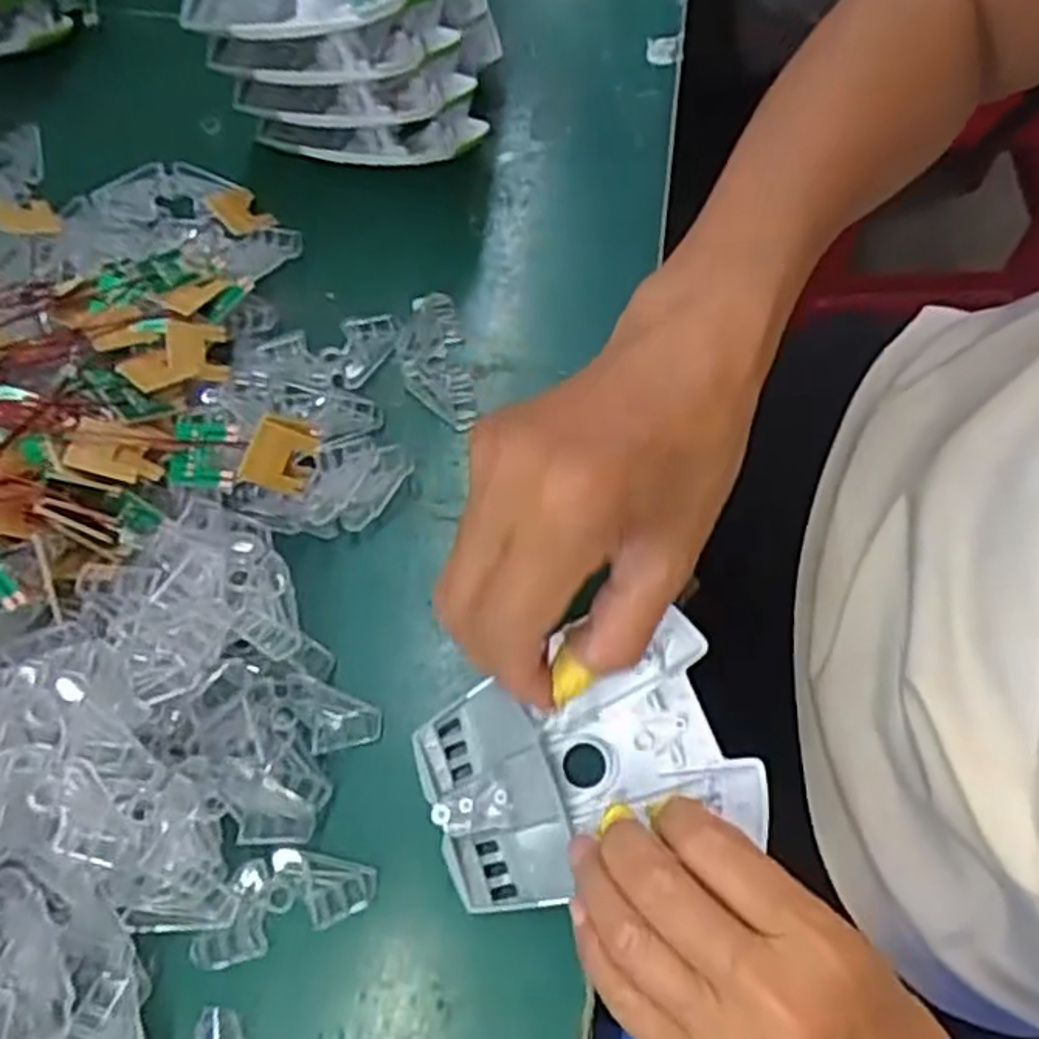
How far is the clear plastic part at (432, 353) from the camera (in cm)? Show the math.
Edges: (423, 296), (459, 432)
Physical size ≈ 6.1 cm
Size in the image = √((459 − 423)² + (432 − 296)²) = 141 px
Focal length ≈ 920 px
Distance from the camera = focal length × physical size ÷ size in the image = 920 × 6.1 ÷ 141 = 39.8 cm
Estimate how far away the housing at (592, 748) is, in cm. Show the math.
Edges: (448, 869), (762, 763)
Physical size ≈ 11.8 cm
Size in the image = √((762 − 448)² + (869 − 763)²) = 331 px
Distance from the camera = focal length × physical size ÷ size in the image = 920 × 11.8 ÷ 331 = 32.8 cm
